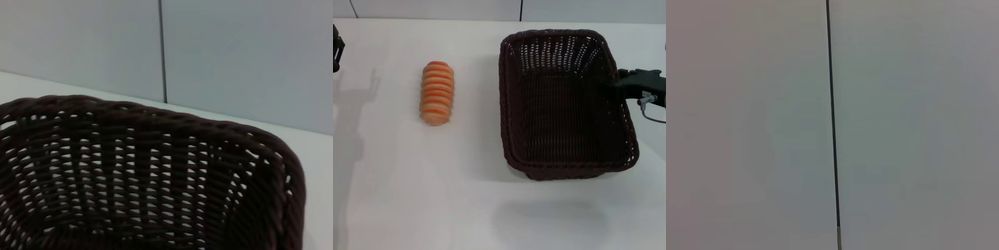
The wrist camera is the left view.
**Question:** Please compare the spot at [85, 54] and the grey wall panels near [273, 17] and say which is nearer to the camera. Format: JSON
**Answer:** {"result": "grey wall panels near [273, 17]"}

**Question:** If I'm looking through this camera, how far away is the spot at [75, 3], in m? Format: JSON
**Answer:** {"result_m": 0.522}

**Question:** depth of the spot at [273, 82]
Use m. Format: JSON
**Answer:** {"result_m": 0.495}

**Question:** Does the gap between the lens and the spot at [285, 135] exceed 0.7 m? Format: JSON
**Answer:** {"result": false}

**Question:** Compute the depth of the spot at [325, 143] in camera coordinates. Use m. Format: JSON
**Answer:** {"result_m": 0.521}

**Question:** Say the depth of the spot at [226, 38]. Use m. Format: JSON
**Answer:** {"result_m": 0.473}

